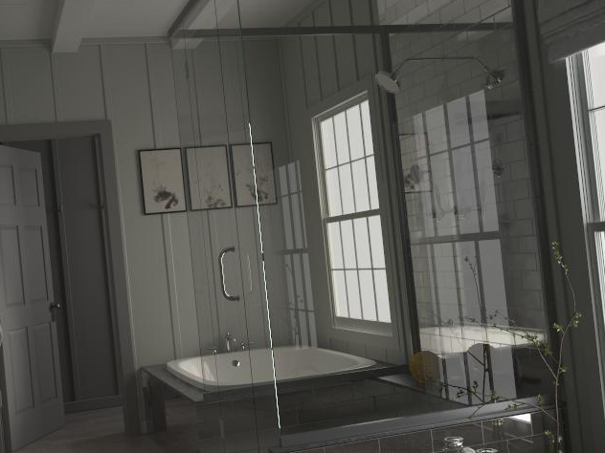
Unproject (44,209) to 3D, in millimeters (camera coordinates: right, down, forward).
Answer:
(-1971, -129, 6332)

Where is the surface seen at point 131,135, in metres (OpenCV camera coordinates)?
(-1.20, -0.64, 5.88)

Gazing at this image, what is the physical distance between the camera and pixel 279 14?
3218 millimetres

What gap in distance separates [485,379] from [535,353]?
0.25 m

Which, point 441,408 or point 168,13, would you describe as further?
point 168,13

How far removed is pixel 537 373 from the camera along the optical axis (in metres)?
3.52

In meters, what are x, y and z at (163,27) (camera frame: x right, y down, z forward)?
(-0.95, -1.37, 5.76)

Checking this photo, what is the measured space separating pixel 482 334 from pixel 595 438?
0.56m

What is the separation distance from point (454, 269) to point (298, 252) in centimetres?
66

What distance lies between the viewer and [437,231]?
11.1 feet

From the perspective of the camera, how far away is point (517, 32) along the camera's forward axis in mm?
3556

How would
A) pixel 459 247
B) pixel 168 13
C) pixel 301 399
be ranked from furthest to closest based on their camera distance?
pixel 168 13 → pixel 459 247 → pixel 301 399

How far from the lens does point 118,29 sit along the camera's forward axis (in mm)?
5664

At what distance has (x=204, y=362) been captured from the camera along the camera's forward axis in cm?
419

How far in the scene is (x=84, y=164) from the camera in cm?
703

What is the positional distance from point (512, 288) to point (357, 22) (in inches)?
48.5

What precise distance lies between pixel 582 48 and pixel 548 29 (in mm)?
188

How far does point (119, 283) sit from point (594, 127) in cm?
351

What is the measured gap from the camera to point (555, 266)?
3.47 metres

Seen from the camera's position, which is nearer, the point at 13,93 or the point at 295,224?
the point at 295,224

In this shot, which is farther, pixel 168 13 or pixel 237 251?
pixel 168 13

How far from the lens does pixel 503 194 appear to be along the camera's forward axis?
351 centimetres

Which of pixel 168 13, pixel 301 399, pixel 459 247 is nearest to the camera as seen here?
pixel 301 399
